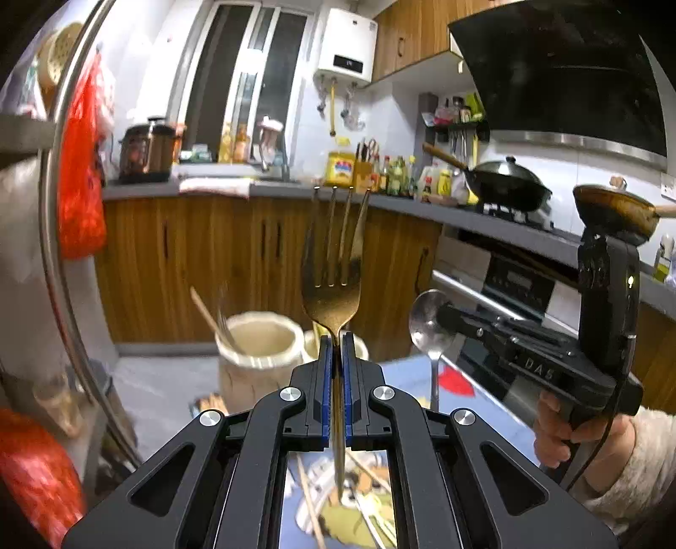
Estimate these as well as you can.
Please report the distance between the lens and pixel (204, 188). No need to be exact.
About 81 centimeters from the camera.
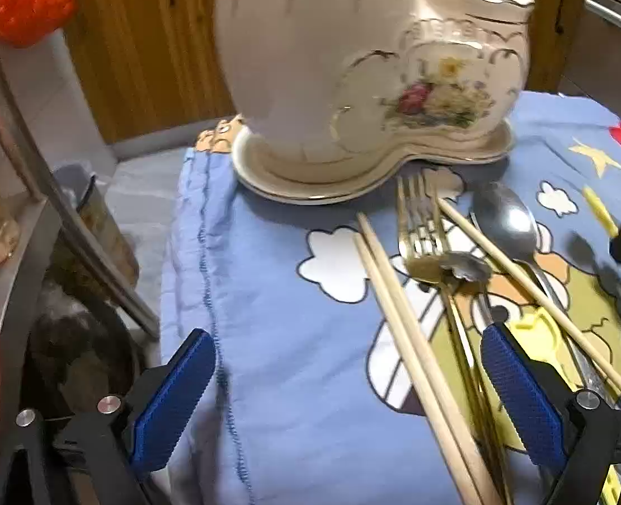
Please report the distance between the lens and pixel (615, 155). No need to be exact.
About 21 centimeters from the camera.
